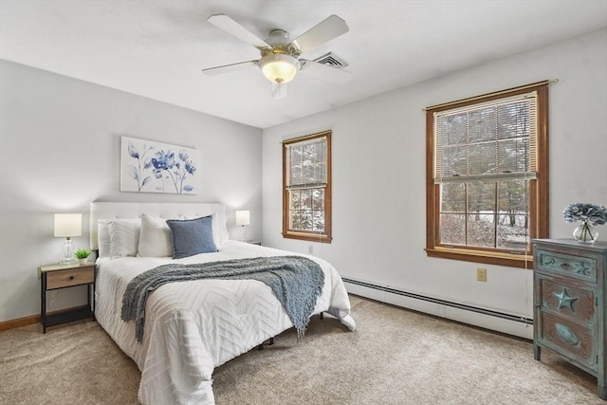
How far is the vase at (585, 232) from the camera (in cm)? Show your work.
Edges: (572, 233), (598, 233)
Actual size ≈ 18.4 cm
Size in the image = 598 - 572 = 26 px
Focal length ≈ 290 px
Depth = focal length × actual size / size in the image = 290 × 18.4 / 26 = 205.2 cm
